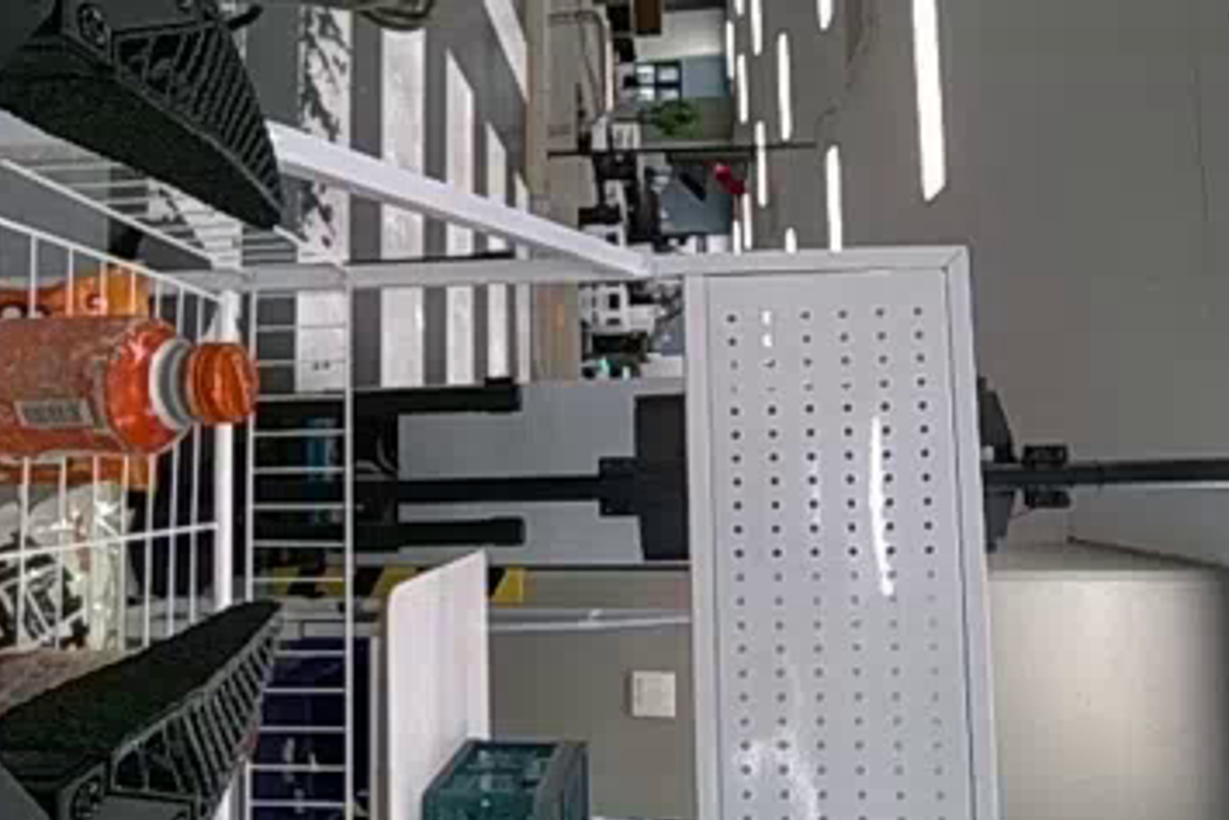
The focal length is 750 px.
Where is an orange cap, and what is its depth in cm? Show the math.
Position in the image: (219, 365)
Endpoints: (221, 344), (221, 420)
Size in pixels = 420 − 344 = 76 px
Actual size ≈ 3.4 cm
Depth = focal length × actual size / size in pixels = 750 × 3.4 / 76 = 33.6 cm
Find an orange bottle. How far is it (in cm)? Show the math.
Position in the image: (70, 385)
Endpoints: (103, 320), (103, 451)
Size in pixels = 451 − 320 = 131 px
Actual size ≈ 5.8 cm
Depth = focal length × actual size / size in pixels = 750 × 5.8 / 131 = 33.2 cm
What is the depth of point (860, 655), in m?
0.506
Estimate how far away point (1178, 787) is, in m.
1.912
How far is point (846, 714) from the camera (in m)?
0.504
